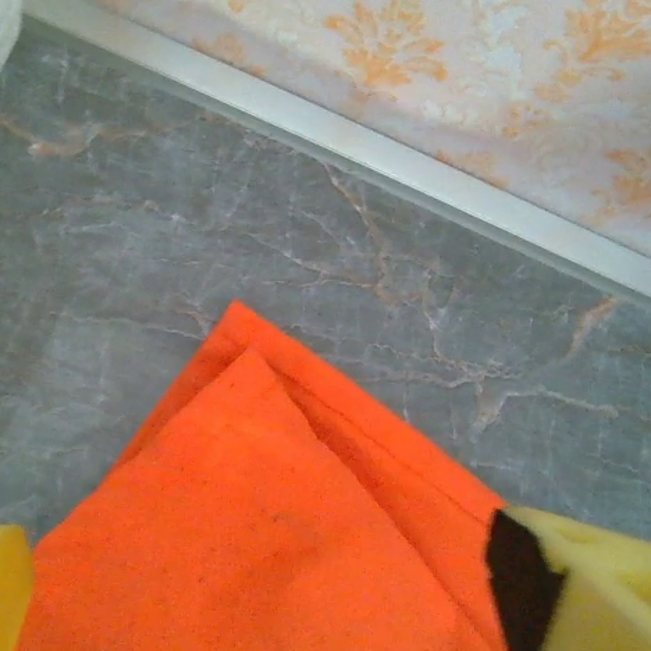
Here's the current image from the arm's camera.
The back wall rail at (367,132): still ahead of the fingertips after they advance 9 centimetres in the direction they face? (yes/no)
yes
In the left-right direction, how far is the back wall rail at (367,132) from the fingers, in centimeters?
5.5 centimetres right
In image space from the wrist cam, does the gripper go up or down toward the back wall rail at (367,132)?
up
